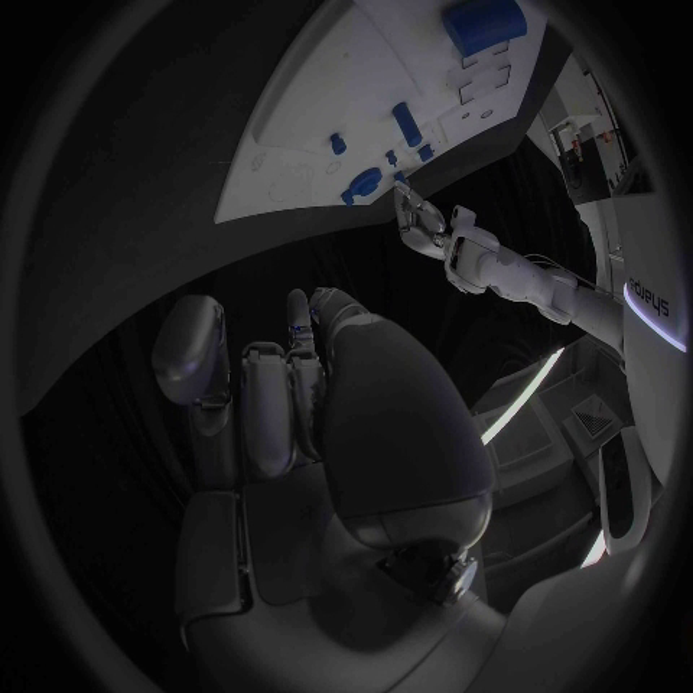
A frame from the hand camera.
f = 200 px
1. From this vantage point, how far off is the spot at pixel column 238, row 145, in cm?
11.9
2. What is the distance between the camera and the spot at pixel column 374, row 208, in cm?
52.4
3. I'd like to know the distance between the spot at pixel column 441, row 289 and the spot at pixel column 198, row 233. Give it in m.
1.022
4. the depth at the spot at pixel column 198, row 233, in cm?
18.8
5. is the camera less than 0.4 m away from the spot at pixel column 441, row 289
No
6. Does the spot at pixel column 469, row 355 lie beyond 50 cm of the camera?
Yes
